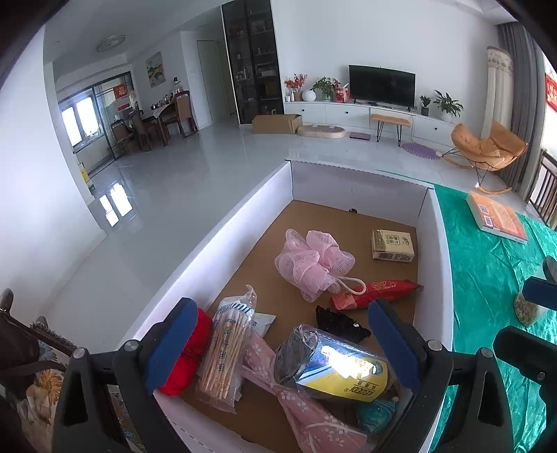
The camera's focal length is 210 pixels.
[INFO] distance from camera to the white-walled cardboard box located at x=432, y=244: 0.270 m
[INFO] less depth (the small carton located at x=391, y=245 vs the red snack packet located at x=375, y=292): the red snack packet
[INFO] distance camera to the chopstick pack located at x=226, y=347: 0.206 m
[INFO] measured distance the red snack packet located at x=375, y=292 to the white-walled cardboard box located at x=432, y=244: 0.119 m
[INFO] the small carton located at x=391, y=245 to the chopstick pack located at x=226, y=347 straight line: 0.304 m
